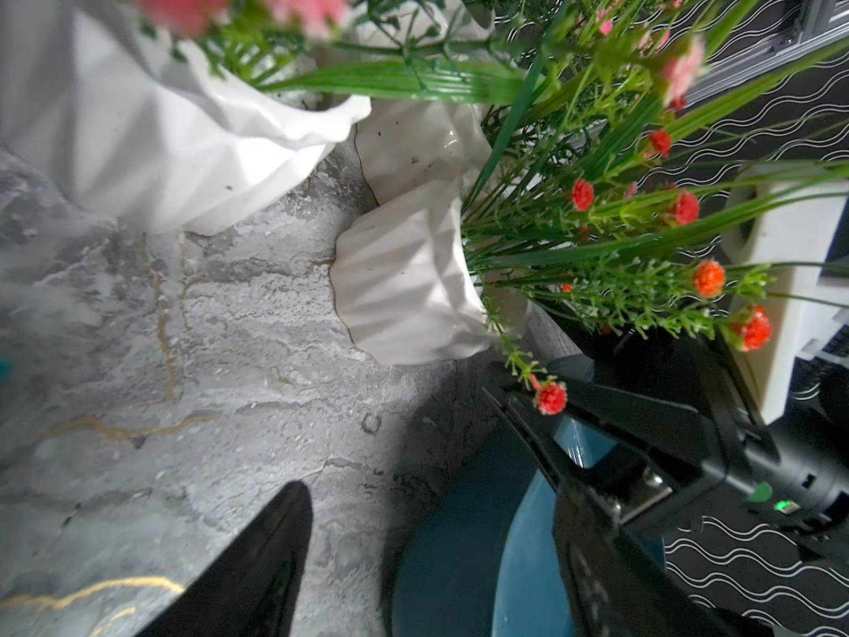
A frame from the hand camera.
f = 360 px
**Question:** If the gripper is at the image centre, which way, right or left, must it move in the image to reach the potted gypsophila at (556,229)?
**Answer:** right

**Question:** Were the potted gypsophila dragged directly away from the gripper, would it drift right or left in this view?
**Answer:** right

